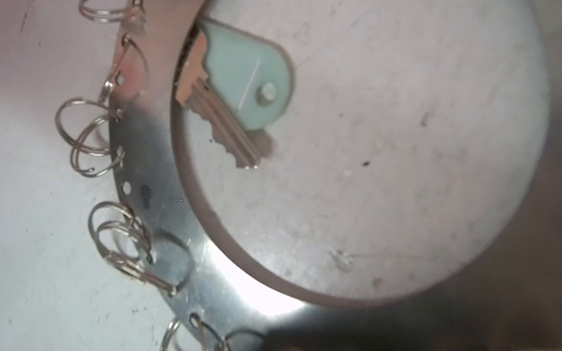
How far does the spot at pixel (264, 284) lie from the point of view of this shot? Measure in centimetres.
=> I'd estimate 10.4 centimeters.
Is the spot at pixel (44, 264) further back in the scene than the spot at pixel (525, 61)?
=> Yep.
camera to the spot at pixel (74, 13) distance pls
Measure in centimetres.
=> It's roughly 13.5 centimeters from the lens.
